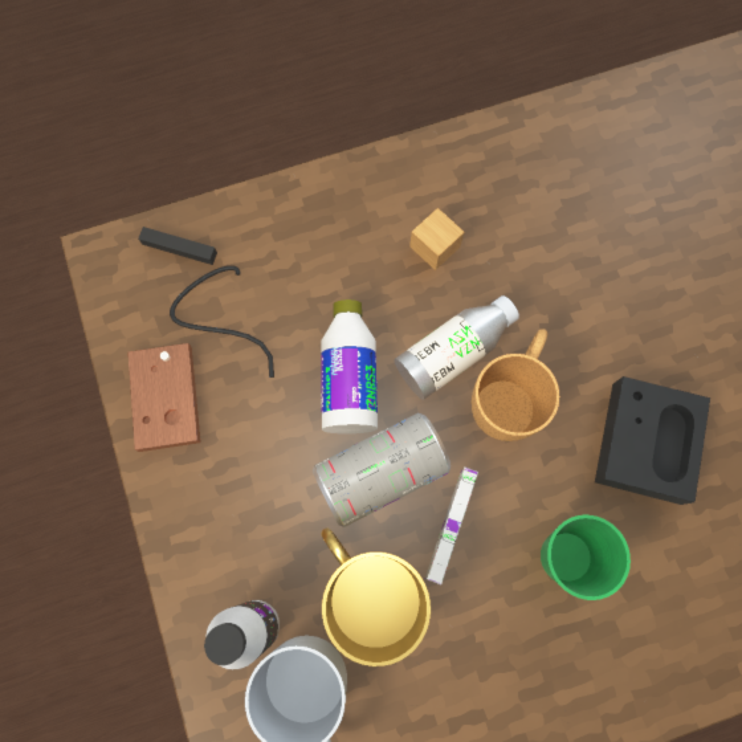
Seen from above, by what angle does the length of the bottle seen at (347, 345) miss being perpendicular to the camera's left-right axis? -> approx. 1°
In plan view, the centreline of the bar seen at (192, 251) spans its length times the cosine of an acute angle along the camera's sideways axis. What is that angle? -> approx. 17°
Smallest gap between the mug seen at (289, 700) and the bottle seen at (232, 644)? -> approx. 4 mm
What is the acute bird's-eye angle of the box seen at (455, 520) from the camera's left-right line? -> approx. 70°
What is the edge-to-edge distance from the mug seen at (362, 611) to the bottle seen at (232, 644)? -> approx. 50 mm
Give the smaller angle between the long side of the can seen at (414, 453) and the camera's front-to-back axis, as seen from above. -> approx. 63°
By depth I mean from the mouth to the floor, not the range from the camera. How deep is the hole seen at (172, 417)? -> approx. 8 mm
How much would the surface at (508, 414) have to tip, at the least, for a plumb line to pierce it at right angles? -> approx. 0°
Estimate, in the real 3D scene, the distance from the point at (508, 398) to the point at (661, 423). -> approx. 157 mm
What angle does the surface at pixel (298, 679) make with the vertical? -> approx. 90°
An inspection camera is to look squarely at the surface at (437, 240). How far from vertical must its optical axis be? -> approx. 0°
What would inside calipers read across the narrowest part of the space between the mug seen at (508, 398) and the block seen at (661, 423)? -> approx. 67 mm
